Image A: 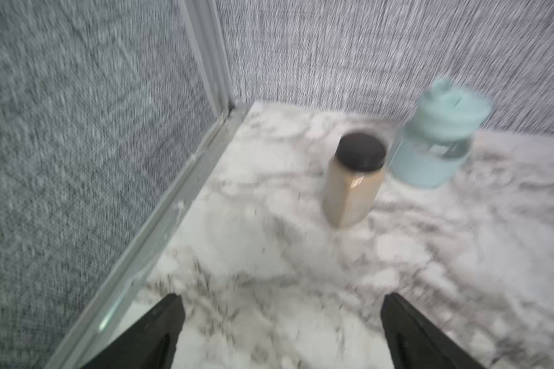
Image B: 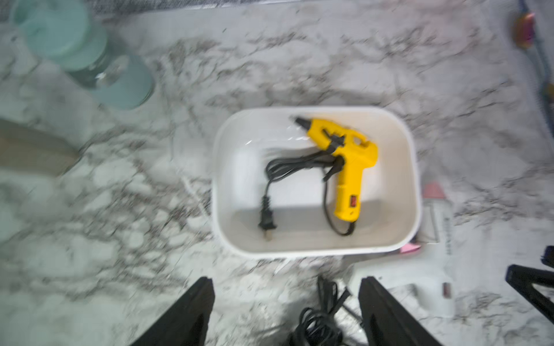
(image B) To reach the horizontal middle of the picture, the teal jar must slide right.
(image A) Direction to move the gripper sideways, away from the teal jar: left.
